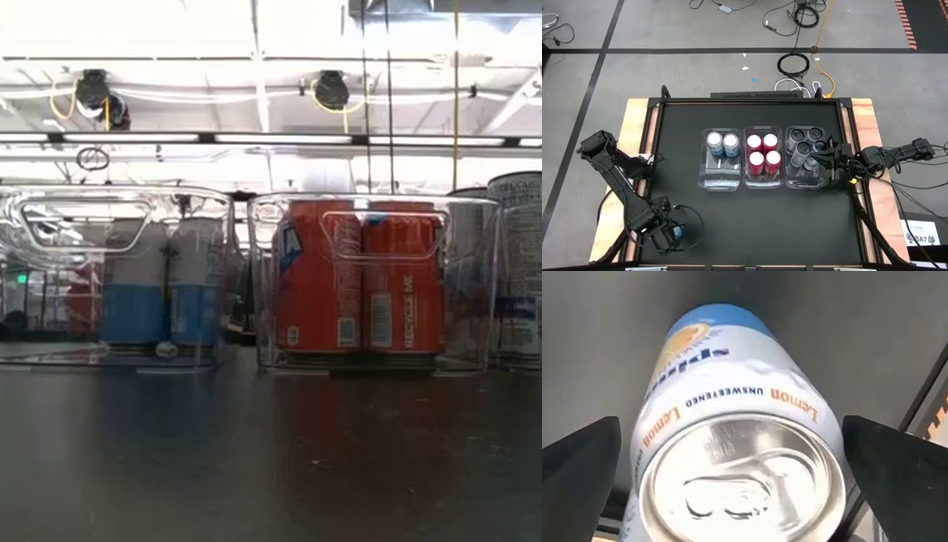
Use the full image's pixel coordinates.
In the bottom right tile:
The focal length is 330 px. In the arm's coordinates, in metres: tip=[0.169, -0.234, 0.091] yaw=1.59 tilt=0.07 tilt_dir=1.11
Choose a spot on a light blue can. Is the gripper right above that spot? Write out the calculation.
Light blue can: at (722, 441)
Where the gripper would land: (730, 432)
Offset right in the picture: about -0.006 m
Offset up in the picture: about 0.009 m (measured parallel to the ground, though from here the point appears below the landing spot)
Picture right, in the arm's axes = (cos(yaw), sin(yaw)) = (cos(1.59), sin(1.59)) = (-0.019, 1.000)
Picture up, in the arm's axes = (-sin(yaw), cos(yaw)) = (-1.000, -0.019)
Move = offset right * picture right + offset up * picture up = -0.006 * (-0.019, 1.000) + 0.009 * (-1.000, -0.019) = (-0.009, -0.006) m
New position = tip + move = (0.169, -0.234) + (-0.009, -0.006) = (0.160, -0.240) m
Distance to move = sqrt((-0.009)^2 + (-0.006)^2) = 0.011 m
Lined up (within 0.02 m)? 0.011 < 0.02, so yes
